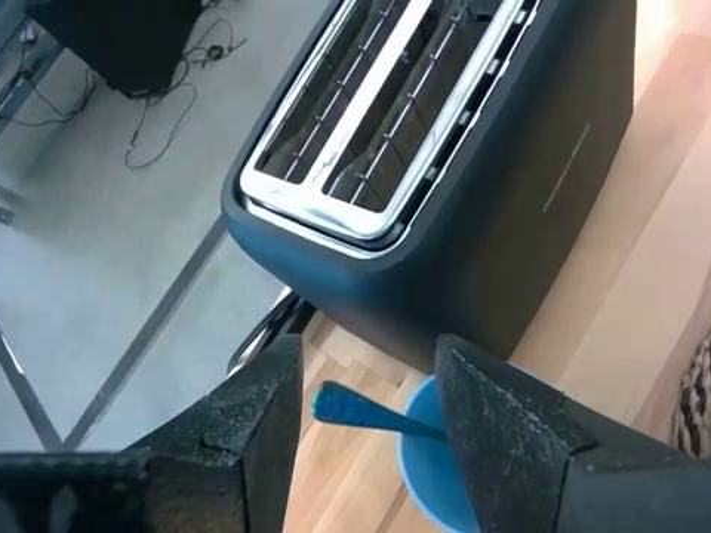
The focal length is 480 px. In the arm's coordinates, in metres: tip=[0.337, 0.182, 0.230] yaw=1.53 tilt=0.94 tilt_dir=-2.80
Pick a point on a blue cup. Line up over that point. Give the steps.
Blue cup: pixel (443, 467)
Where the gripper would land: (516, 465)
Offset right in the image ≈ -0.027 m
Offset up in the image ≈ -0.007 m
Image right, in the arm's axes = (cos(yaw), sin(yaw)) = (cos(1.53), sin(1.53)) = (0.041, 0.999)
Image up, in the arm's axes = (-sin(yaw), cos(yaw)) = (-0.999, 0.041)
Move = offset right × image right + offset up × image up = -0.027 × (0.041, 0.999) + (-0.007) × (-0.999, 0.041) = (0.006, -0.027) m
Goal = tip + move = (0.337, 0.182) + (0.006, -0.027) = (0.343, 0.155) m
Distance to move = √(0.006² + (-0.027)²) = 0.028 m
Lined up before the move (within 0.02 m)? 0.028 ≥ 0.02, so no
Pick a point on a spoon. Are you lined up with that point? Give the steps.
Spoon: pixel (376, 415)
Where the gripper would land: (516, 465)
Offset right in the image ≈ -0.042 m
Offset up in the image ≈ 0.010 m
Image right, in the arm's axes = (cos(yaw), sin(yaw)) = (cos(1.53), sin(1.53)) = (0.041, 0.999)
Image up, in the arm's axes = (-sin(yaw), cos(yaw)) = (-0.999, 0.041)
Move = offset right × image right + offset up × image up = -0.042 × (0.041, 0.999) + 0.010 × (-0.999, 0.041) = (-0.012, -0.042) m
Goal = tip + move = (0.337, 0.182) + (-0.012, -0.042) = (0.325, 0.140) m
Distance to move = √((-0.012)² + (-0.042)²) = 0.044 m
Lined up (within 0.02 m)? 0.044 ≥ 0.02, so no
